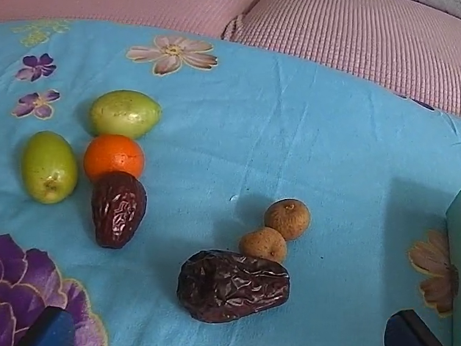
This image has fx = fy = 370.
Question: I need the width of the dark date at (221, 286). (in cm) Answer in a sentence.
Answer: The breadth of the dark date at (221, 286) is about 3.4 cm.

Question: Please identify which of the dark date at (221, 286) and the orange at (110, 151) is nearest the camera. Answer in a sentence.
Answer: In this photo, of the dark date at (221, 286) and the orange at (110, 151), the one closer to the camera is the dark date.

Question: How long would a straight line from the orange at (110, 151) to the dark date at (221, 286) be (cm)? Answer in a sentence.
Answer: The real-world distance between the orange at (110, 151) and the dark date at (221, 286) is approximately 11.1 cm.

Question: Before I go further, how long is the dark date at (221, 286) (cm)? Answer in a sentence.
Answer: In real life, the dark date at (221, 286) is about 5.6 cm long.

